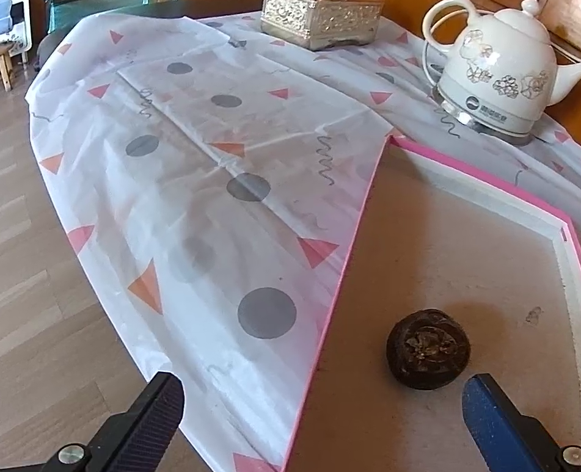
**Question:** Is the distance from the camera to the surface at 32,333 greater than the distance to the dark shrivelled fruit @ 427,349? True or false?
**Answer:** true

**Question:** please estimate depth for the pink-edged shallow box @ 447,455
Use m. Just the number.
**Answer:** 0.150

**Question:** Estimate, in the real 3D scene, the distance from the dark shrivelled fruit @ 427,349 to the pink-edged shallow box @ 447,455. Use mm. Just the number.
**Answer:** 57

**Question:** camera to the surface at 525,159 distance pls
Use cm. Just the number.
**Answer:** 38.2

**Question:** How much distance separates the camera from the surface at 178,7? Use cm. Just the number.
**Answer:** 62.4

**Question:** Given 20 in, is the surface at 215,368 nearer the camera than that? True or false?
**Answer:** true

